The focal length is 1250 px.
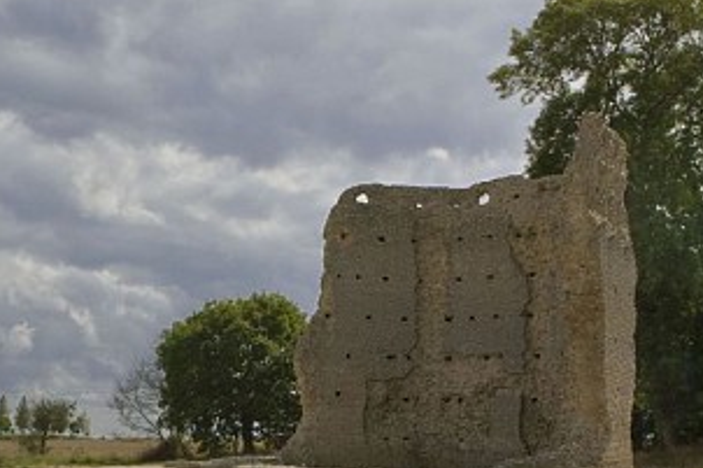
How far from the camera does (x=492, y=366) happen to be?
25.9 metres

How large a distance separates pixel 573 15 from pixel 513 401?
37.6ft

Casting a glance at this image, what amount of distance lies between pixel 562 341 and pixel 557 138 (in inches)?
384

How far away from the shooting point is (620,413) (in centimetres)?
2463

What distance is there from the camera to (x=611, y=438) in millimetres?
24082

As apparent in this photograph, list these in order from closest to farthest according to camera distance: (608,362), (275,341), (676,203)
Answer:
(608,362) < (676,203) < (275,341)

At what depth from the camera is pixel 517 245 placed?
26.1m

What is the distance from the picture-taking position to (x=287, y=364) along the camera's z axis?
4602 cm

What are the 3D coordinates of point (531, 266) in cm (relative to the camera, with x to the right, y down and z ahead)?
(357, 69, 2584)

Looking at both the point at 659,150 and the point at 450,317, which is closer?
the point at 450,317

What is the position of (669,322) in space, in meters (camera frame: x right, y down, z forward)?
(7.72, 2.23, 31.95)

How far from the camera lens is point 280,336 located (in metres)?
47.2

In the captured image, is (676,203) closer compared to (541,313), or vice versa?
(541,313)

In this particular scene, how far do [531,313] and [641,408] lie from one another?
31.5ft

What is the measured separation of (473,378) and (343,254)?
384cm

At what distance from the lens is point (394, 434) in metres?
26.5

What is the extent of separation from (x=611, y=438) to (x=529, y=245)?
4.25 m

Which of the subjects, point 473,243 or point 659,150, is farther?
point 659,150

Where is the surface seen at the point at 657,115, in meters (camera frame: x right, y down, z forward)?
(7.40, -2.84, 32.32)

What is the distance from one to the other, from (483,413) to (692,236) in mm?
7740

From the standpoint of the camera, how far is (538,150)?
34.0 metres

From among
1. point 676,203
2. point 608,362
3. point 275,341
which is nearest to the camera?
point 608,362

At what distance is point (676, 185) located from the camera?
101 feet
